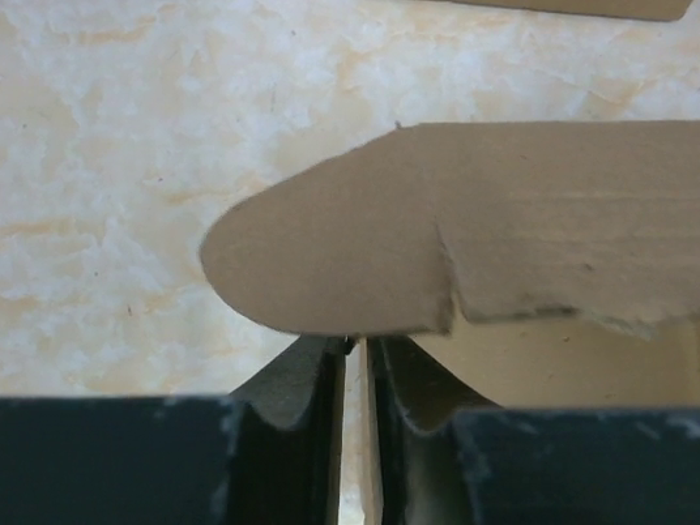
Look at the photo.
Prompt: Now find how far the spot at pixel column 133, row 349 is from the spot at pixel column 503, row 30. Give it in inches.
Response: 13.8

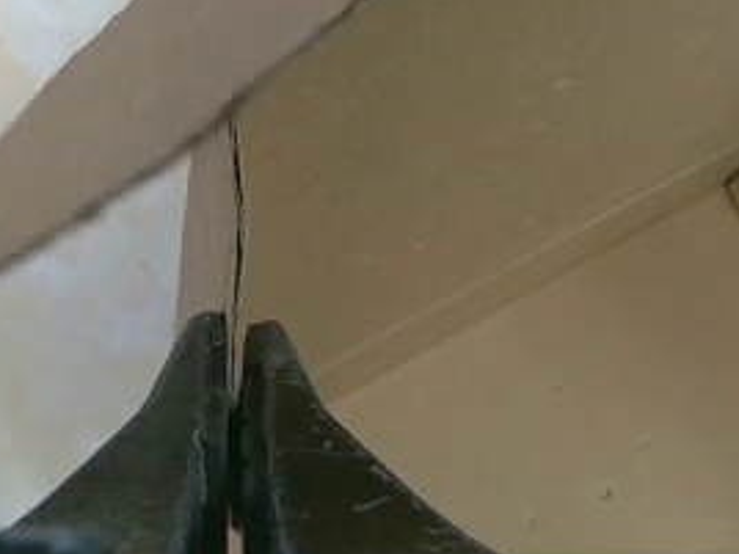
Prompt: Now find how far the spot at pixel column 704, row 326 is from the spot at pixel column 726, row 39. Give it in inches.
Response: 6.6

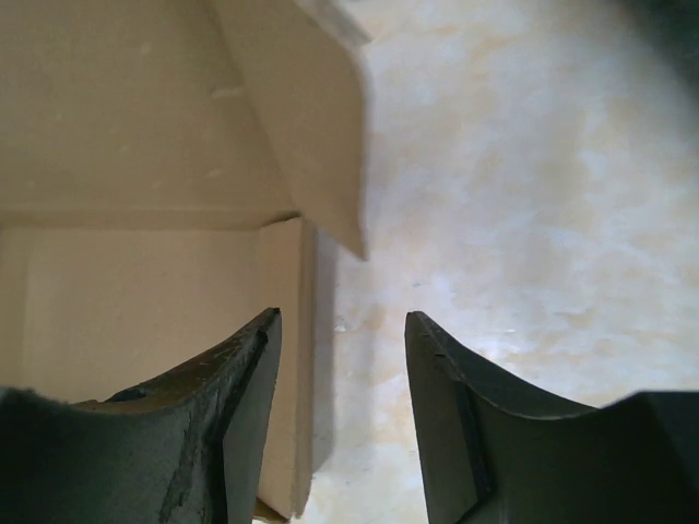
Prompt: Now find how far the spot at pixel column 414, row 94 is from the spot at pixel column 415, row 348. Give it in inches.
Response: 9.6

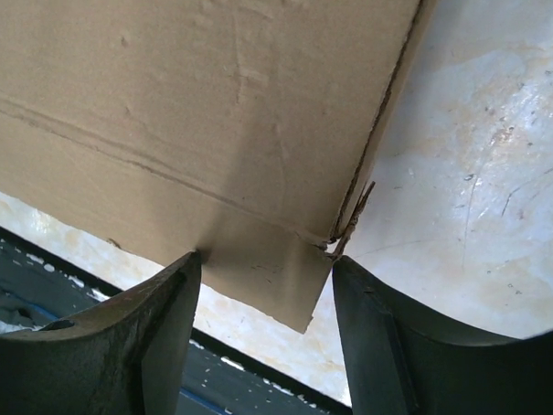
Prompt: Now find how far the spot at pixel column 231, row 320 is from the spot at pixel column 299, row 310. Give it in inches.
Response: 5.4

